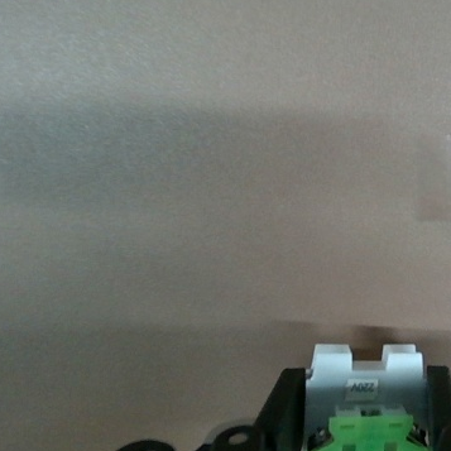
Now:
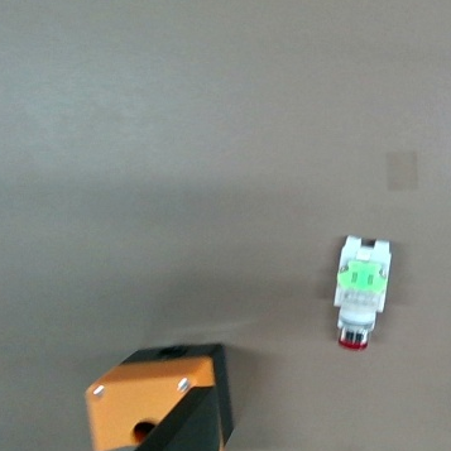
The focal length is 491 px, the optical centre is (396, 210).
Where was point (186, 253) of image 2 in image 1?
out of view
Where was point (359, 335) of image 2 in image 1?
out of view
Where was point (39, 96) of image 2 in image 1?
out of view
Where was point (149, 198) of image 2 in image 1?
out of view
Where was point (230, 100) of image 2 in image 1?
out of view
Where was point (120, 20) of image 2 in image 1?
out of view
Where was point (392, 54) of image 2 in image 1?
out of view
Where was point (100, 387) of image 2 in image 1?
out of view
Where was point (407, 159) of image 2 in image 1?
out of view
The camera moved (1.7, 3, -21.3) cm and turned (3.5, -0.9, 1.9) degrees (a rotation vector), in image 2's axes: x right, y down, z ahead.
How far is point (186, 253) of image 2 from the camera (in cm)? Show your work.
Match in image 1: out of view, so can't triangulate
Depth ≈ 37.6 cm
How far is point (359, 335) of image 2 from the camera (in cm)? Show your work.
Match in image 1: out of view, so can't triangulate
Depth ≈ 36.4 cm
